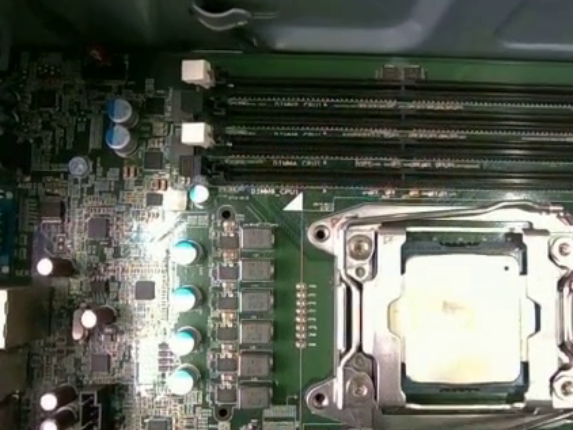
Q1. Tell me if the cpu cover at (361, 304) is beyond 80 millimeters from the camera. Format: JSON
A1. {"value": true}

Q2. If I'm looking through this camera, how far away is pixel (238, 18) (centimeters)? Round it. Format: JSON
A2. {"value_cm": 17}

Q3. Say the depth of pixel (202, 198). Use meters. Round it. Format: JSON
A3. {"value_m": 0.18}

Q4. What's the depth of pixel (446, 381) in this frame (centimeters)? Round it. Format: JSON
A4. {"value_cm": 17}

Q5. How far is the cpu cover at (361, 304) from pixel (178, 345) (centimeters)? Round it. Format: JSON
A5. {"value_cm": 6}

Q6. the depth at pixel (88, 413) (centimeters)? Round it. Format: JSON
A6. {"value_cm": 17}

